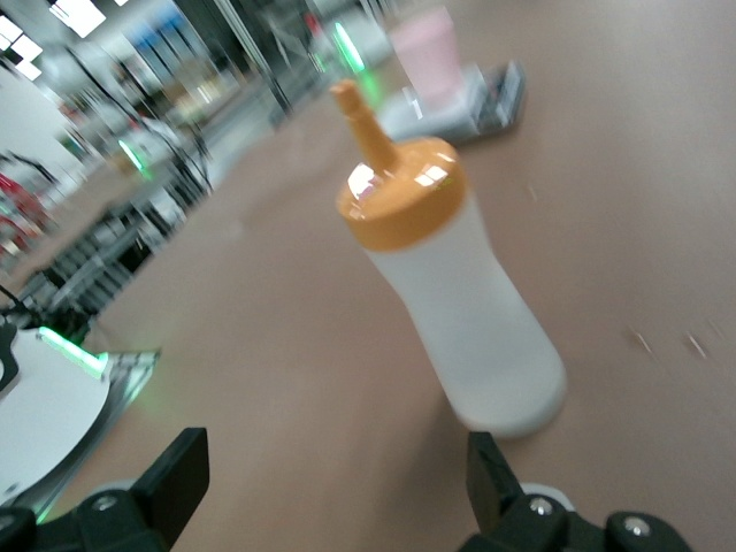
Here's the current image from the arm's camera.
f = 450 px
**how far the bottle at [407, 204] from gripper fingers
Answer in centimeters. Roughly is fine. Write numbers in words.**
nine centimetres

